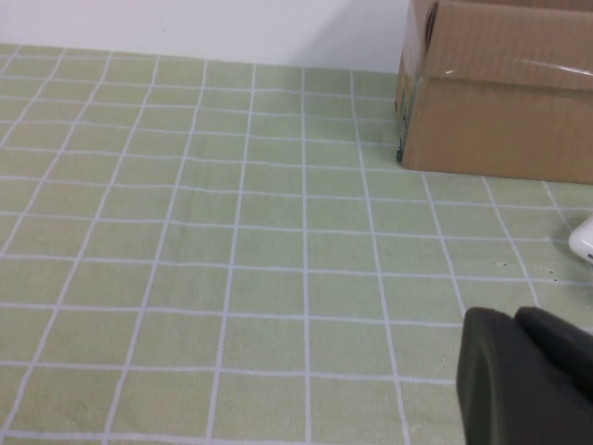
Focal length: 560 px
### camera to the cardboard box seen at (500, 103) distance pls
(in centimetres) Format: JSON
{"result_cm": 41.7}

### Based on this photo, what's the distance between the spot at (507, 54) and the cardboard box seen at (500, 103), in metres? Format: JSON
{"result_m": 0.039}

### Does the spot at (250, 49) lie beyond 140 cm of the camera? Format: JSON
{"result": false}

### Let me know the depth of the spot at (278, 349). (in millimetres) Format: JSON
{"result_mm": 326}

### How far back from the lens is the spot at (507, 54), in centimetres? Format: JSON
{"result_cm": 39.0}

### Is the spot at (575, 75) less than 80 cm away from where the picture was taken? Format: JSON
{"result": true}

